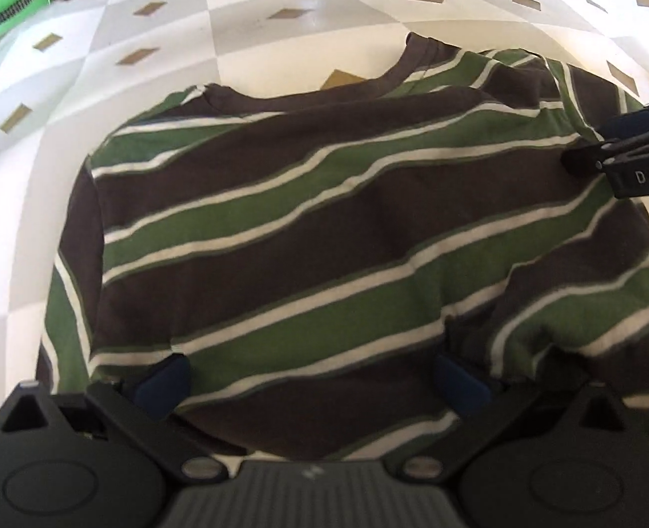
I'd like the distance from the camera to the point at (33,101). 12.4 inches.
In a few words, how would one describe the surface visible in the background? A pale checked surface with small tan diamonds
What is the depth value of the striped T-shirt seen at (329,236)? 6.0 inches.
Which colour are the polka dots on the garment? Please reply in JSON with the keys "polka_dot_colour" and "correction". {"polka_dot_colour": null, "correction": "The garment has no polka dots; it is patterned with stripes."}
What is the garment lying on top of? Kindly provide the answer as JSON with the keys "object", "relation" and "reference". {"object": "garment", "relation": "on", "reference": "pale patterned covering"}
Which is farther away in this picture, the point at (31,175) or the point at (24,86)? The point at (24,86).
